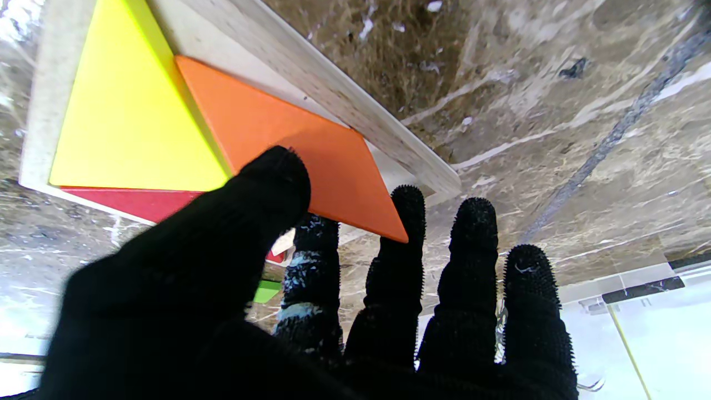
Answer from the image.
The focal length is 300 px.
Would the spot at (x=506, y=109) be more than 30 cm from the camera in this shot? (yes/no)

No.

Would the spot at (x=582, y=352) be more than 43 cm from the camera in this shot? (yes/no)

No.

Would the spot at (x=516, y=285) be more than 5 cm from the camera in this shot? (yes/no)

Yes.

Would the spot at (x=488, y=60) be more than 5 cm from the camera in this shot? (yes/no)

Yes.

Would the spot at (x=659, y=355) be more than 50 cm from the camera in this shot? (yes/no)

No.

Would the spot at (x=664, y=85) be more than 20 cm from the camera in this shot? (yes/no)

No.

